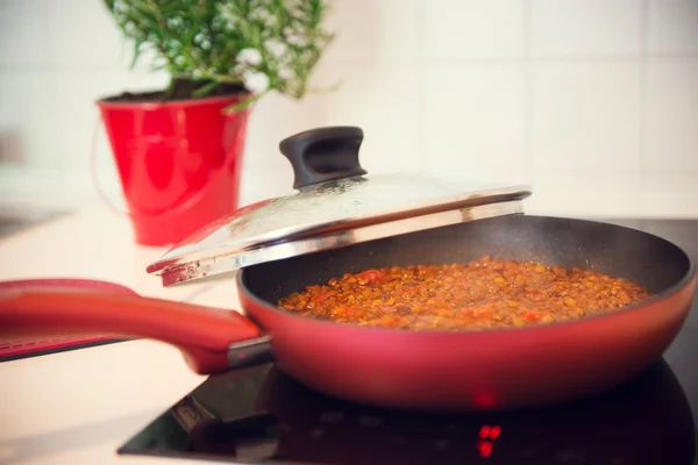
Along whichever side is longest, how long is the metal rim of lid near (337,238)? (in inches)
I'd say 8.6in.
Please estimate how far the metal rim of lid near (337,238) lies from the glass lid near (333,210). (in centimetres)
Around 1.6cm, point to point.
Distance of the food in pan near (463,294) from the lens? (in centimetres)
The camera is 70.0cm from the food in pan near (463,294).
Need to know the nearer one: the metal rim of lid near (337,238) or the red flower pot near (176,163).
The metal rim of lid, it seems.
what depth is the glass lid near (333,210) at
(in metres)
Close to 0.619m.
